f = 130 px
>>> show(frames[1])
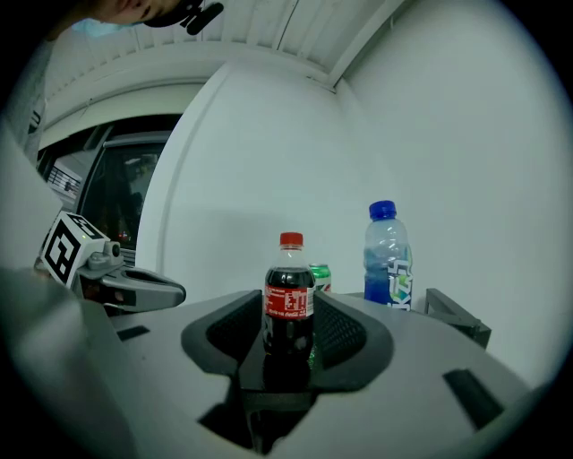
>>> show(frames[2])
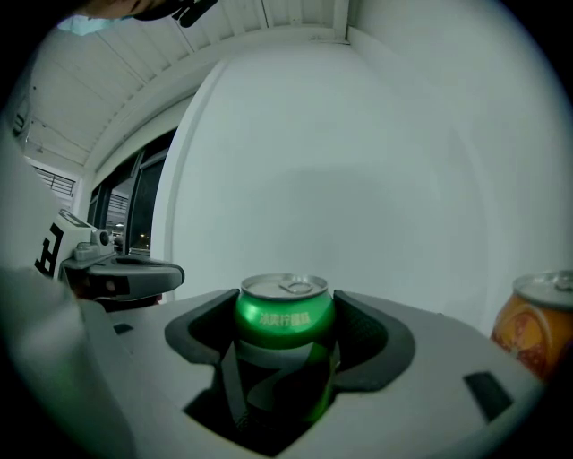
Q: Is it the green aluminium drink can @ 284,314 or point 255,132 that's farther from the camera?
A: Point 255,132 lies farther out.
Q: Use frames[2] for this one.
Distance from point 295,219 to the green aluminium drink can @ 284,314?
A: I'd say 25.9 cm.
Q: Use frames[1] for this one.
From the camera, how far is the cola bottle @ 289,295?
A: The cola bottle @ 289,295 sits about 12.5 cm away.
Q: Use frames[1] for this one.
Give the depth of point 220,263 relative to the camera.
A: Looks like 41.8 cm.
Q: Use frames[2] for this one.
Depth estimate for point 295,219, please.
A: It's roughly 32.2 cm from the lens.
